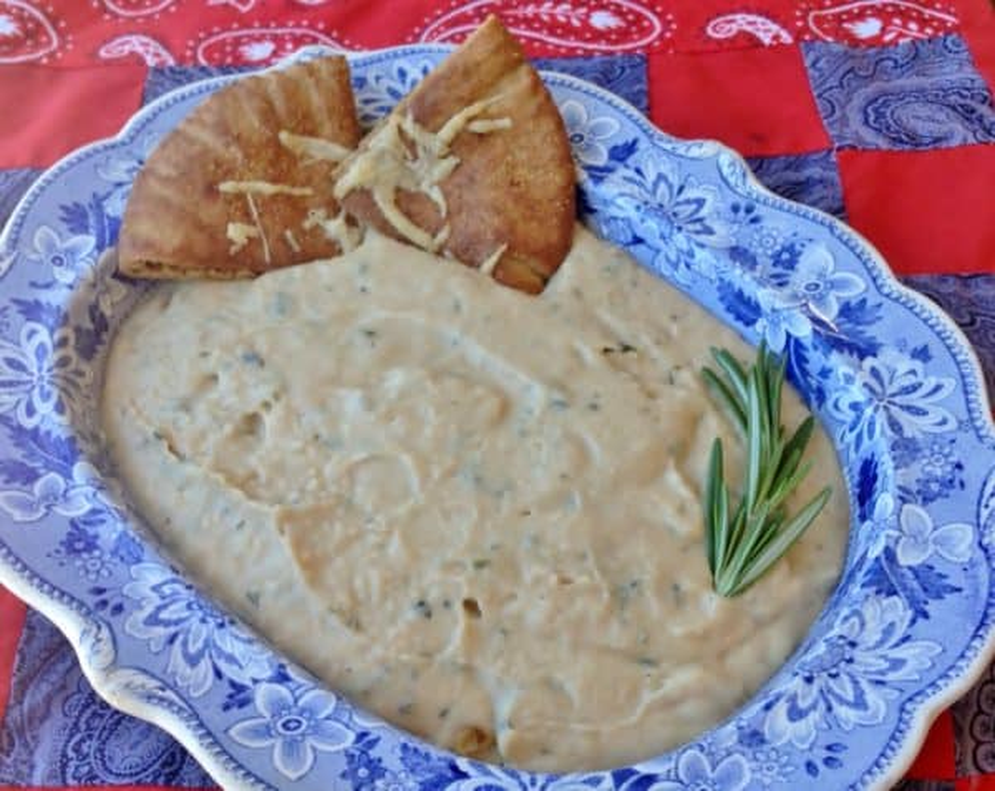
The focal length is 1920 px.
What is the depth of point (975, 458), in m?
0.53
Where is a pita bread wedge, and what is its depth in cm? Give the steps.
Position in the image: (471, 166)
Opposite edges: (441, 63), (511, 286)
Span in pixels = √((511 − 441)² + (286 − 63)²) = 234 px
True span ≈ 7.2 cm
Depth = focal length × true span ÷ span in pixels = 1920 × 7.2 ÷ 234 = 59.1 cm
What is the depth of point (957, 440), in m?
0.54
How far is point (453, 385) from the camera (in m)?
0.55
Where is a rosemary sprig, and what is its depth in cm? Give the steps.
Position in the image: (762, 476)
Opposite edges: (745, 589), (762, 344)
Span in pixels = √((762 − 745)² + (589 − 344)²) = 246 px
True span ≈ 6.8 cm
Depth = focal length × true span ÷ span in pixels = 1920 × 6.8 ÷ 246 = 53.1 cm
